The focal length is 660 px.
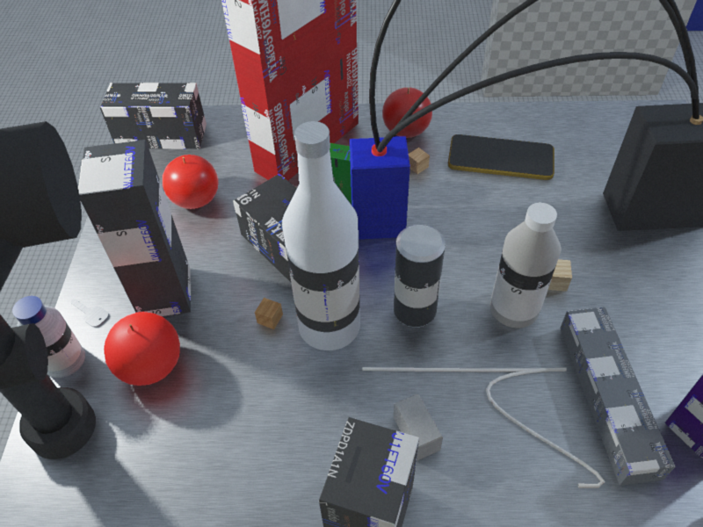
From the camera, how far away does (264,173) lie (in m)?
0.97

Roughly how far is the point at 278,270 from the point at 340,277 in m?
0.20

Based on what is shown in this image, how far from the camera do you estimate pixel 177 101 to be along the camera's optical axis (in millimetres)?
969

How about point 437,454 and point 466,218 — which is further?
point 466,218

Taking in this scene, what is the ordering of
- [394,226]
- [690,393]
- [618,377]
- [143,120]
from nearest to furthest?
[690,393]
[618,377]
[394,226]
[143,120]

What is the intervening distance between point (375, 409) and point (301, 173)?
290 millimetres

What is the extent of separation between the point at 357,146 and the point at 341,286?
0.21 m

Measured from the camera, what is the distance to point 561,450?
0.70 metres

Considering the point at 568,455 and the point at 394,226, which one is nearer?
the point at 568,455

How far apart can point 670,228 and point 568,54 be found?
126.4 cm

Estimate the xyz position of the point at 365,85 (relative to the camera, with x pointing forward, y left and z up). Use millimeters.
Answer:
(2178, -45, 584)

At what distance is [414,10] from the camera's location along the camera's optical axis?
96.72 inches

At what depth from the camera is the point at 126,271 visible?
752mm

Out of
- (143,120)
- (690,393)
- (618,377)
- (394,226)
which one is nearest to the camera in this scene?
(690,393)

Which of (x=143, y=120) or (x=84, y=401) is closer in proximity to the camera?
(x=84, y=401)

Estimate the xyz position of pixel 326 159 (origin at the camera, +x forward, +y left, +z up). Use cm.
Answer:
(59.2, 2.2, 9.3)

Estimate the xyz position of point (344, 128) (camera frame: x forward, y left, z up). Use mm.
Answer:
(1023, 10, 208)

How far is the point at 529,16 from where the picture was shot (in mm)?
1900

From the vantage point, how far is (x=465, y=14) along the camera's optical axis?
7.971ft

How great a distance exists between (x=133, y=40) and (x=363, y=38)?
824 mm

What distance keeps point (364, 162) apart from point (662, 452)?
44.9 centimetres

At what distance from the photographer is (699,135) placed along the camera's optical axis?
2.559 feet

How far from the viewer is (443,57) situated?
7.433 feet
